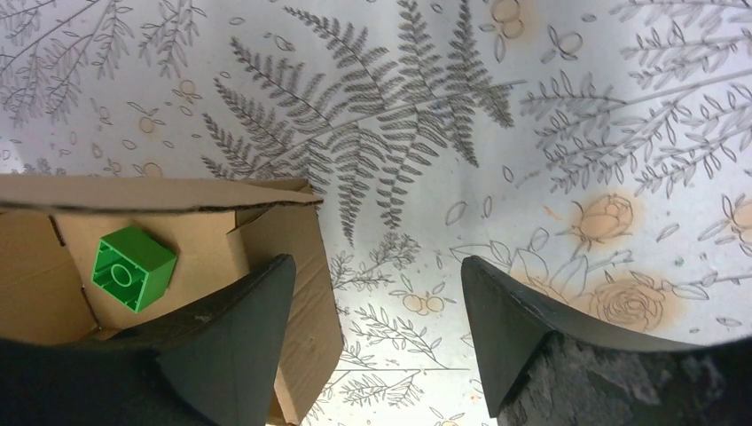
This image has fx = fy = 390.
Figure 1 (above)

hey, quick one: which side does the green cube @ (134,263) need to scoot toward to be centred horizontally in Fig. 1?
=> Right.
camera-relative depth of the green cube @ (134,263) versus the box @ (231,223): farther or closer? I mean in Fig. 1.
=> Farther.
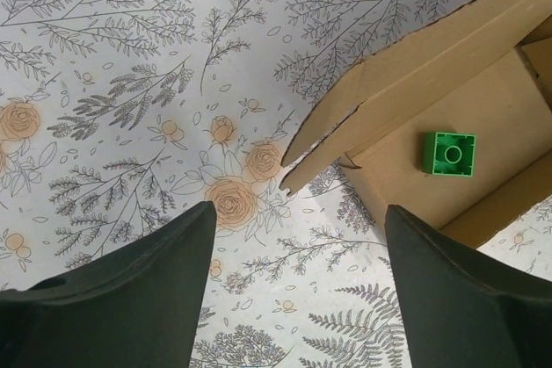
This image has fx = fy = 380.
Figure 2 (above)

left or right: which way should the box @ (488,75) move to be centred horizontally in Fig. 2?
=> Left.
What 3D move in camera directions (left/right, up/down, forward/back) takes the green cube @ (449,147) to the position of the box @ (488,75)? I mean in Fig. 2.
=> Right by 3.7cm; up by 5.8cm; forward by 1.6cm.
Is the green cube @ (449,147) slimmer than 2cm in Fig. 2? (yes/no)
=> No.
